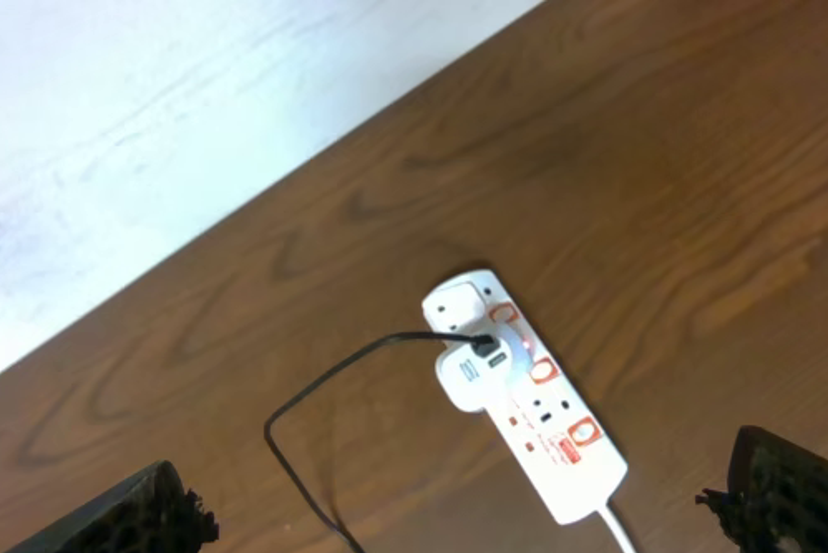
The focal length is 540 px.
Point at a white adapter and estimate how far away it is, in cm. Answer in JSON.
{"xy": [503, 379], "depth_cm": 39.6}
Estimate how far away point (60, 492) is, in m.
0.52
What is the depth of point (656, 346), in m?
0.43
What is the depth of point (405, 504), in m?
0.44
